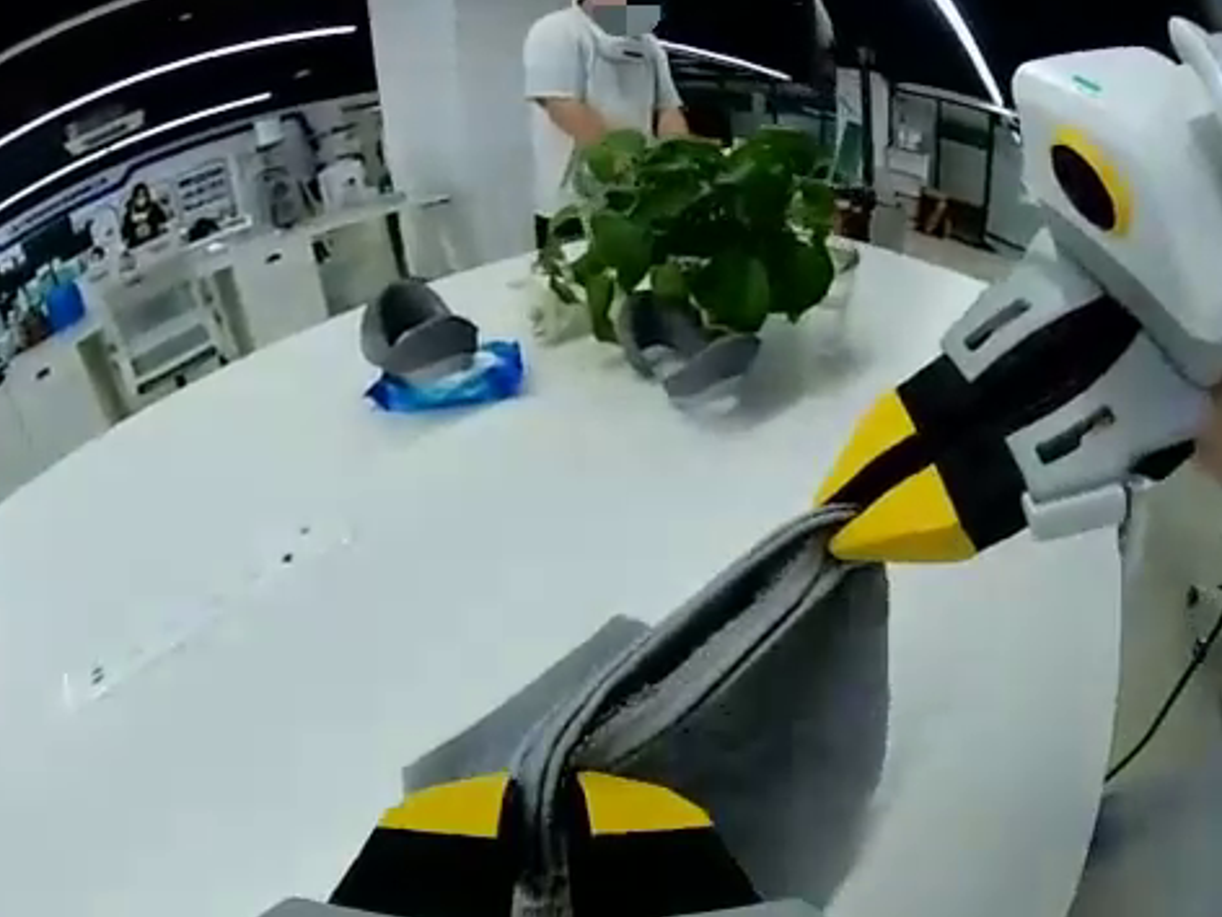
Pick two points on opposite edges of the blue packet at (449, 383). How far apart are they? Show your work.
True span ≈ 16.7 cm
Edges: (377, 406), (521, 362)
Span in the image = √((521 - 377)² + (406 - 362)²) = 151 px
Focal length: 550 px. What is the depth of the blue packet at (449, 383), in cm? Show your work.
Distance = focal length · true span / span in the image = 550 · 16.7 / 151 = 60.8 cm
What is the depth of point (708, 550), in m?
0.387
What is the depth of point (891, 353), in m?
0.653
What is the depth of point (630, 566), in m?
0.381
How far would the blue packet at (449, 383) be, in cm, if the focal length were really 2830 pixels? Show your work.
Distance = focal length · true span / span in the image = 2830 · 16.7 / 151 = 313.0 cm
